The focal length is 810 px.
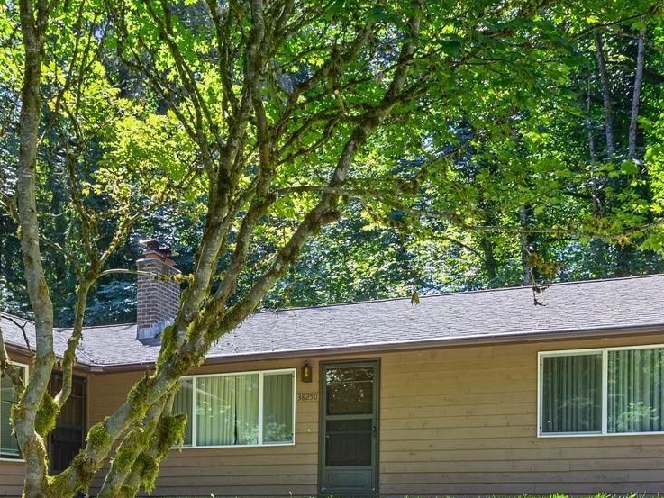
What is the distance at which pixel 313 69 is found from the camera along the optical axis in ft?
18.5

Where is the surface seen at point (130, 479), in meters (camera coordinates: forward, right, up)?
(4.12, -1.07, -1.23)

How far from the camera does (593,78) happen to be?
21463mm

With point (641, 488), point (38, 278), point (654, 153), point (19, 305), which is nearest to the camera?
point (38, 278)

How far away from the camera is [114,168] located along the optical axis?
6.14 metres

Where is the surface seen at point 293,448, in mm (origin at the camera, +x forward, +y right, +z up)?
(11745, -581, -2943)

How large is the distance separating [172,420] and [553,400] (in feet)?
25.7

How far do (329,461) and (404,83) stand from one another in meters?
8.12

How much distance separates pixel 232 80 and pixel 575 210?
28.3 ft

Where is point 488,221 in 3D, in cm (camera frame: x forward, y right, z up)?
(557, 101, 17)

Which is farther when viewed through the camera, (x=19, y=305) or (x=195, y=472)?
(x=19, y=305)

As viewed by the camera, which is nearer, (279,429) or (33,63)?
(33,63)

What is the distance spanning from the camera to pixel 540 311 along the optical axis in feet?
38.3

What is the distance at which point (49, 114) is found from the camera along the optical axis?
6.23m

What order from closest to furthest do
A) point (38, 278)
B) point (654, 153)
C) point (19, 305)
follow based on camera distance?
1. point (38, 278)
2. point (654, 153)
3. point (19, 305)

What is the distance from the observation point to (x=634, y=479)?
10541 millimetres

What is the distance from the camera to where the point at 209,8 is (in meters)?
4.80

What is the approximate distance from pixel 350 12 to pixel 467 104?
35.8 inches

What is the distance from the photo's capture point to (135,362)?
11.8 metres

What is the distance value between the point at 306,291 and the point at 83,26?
14486mm

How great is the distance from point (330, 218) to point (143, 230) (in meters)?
12.2

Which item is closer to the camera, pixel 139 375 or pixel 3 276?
pixel 139 375

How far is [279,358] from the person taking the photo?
11662 millimetres
